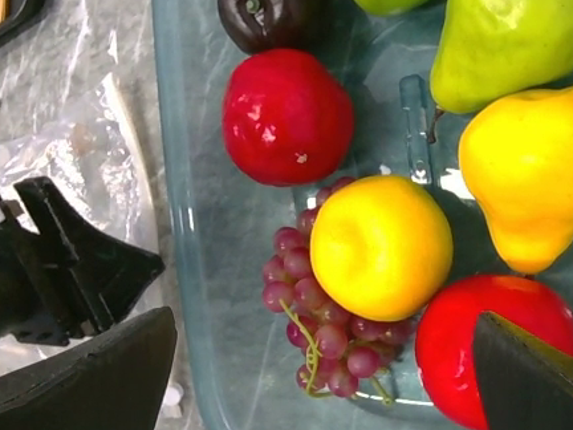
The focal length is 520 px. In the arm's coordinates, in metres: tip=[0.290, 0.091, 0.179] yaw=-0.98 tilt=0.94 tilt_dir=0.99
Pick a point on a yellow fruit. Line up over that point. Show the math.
Yellow fruit: at (382, 247)
Spot straight below the gripper: (441, 288)
Error right in the image ≈ -0.024 m
Error up in the image ≈ 0.021 m
Image right, in the arm's axes = (cos(yaw), sin(yaw)) = (cos(-0.98), sin(-0.98)) = (0.557, -0.830)
Image up, in the arm's axes = (-sin(yaw), cos(yaw)) = (0.830, 0.557)
Move = error right × image right + error up × image up = -0.024 × (0.557, -0.830) + 0.021 × (0.830, 0.557) = (0.004, 0.032) m
Target = tip + move = (0.290, 0.091) + (0.004, 0.032) = (0.294, 0.123) m
Distance to move = √(0.004² + 0.032²) = 0.032 m
Already lined up (within 0.02 m)? 0.032 ≥ 0.02, so no
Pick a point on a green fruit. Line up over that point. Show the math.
Green fruit: at (532, 5)
Spot straight below the gripper: (441, 288)
Error right in the image ≈ 0.042 m
Error up in the image ≈ 0.121 m
Image right, in the arm's axes = (cos(yaw), sin(yaw)) = (cos(-0.98), sin(-0.98)) = (0.557, -0.830)
Image up, in the arm's axes = (-sin(yaw), cos(yaw)) = (0.830, 0.557)
Move = error right × image right + error up × image up = 0.042 × (0.557, -0.830) + 0.121 × (0.830, 0.557) = (0.124, 0.033) m
Target = tip + move = (0.290, 0.091) + (0.124, 0.033) = (0.414, 0.124) m
Distance to move = √(0.124² + 0.033²) = 0.128 m
Already lined up (within 0.02 m)? 0.128 ≥ 0.02, so no
